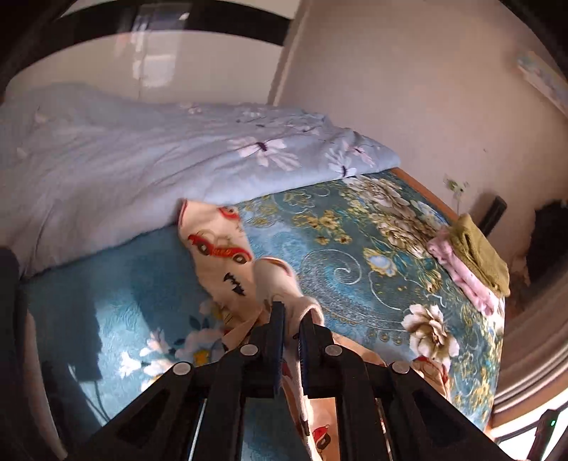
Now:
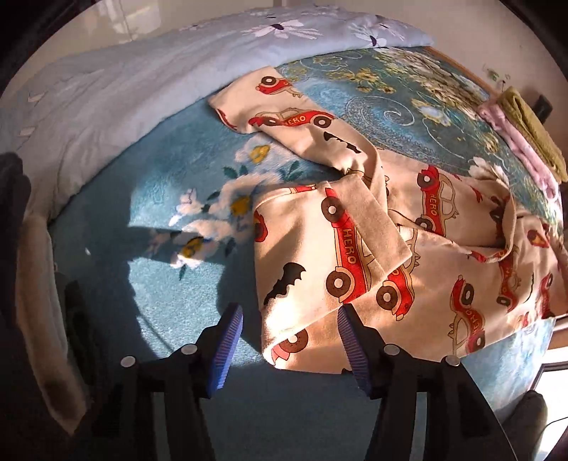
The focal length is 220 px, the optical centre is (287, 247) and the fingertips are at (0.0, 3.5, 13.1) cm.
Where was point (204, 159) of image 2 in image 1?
[173, 301]
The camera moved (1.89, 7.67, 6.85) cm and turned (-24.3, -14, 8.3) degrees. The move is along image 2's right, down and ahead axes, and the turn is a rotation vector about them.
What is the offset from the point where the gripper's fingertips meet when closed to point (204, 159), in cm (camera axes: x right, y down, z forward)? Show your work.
Same point in image 1: (173, 301)
Lens distortion: too large to triangulate
Depth by eye ≈ 24.5 cm
Right of the camera ≈ -10.4 cm
Down from the camera ≈ -11.1 cm
From the fingertips = (right, down, depth) - fingertips = (-10.4, -11.1, 24.5) - (0.0, 3.5, 13.1) = (-10.4, -14.6, 11.4) cm
If I closed now, would that point be between the fingertips? no
